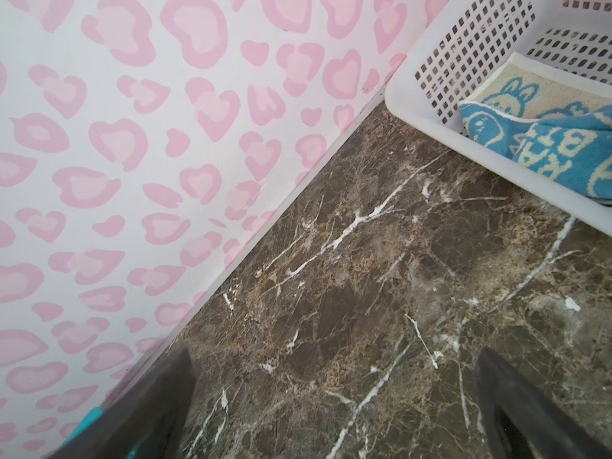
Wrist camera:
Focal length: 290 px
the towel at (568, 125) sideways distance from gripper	0.231 m to the right
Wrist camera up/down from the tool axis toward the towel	Up
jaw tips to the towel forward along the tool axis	0.213 m
